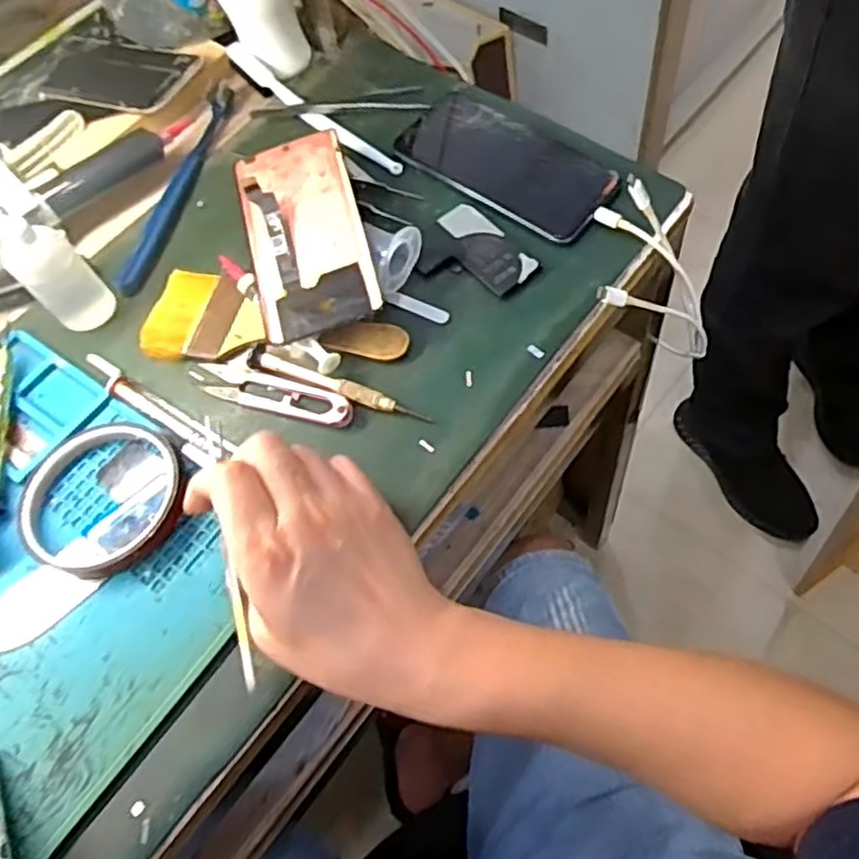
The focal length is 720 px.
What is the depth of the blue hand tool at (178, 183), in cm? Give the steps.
Edge pixels: (228, 87), (124, 297)
True size across the line of sight ≈ 16.5 cm
Apparent size = √((228 − 124)² + (297 − 87)²) = 234 px
Depth = focal length × true size ÷ apparent size = 720 × 16.5 ÷ 234 = 50.8 cm
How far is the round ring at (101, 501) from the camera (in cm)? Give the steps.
Edge pixels: (20, 500), (183, 500)
True size across the line of sight ≈ 9.1 cm
Apparent size = 183 − 20 = 163 px
Depth = focal length × true size ÷ apparent size = 720 × 9.1 ÷ 163 = 40.2 cm
